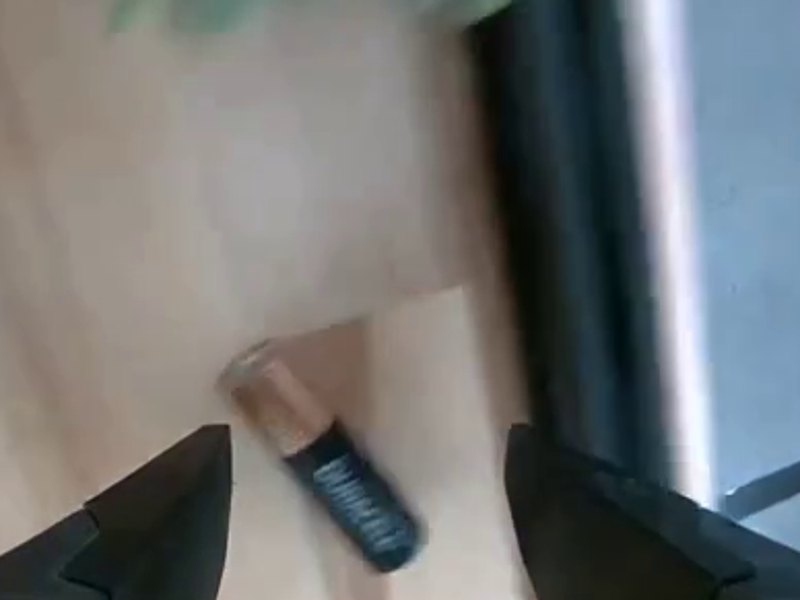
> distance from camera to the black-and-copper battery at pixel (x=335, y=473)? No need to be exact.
The black-and-copper battery at pixel (x=335, y=473) sits about 6 inches away.
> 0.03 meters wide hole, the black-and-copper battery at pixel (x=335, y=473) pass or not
yes
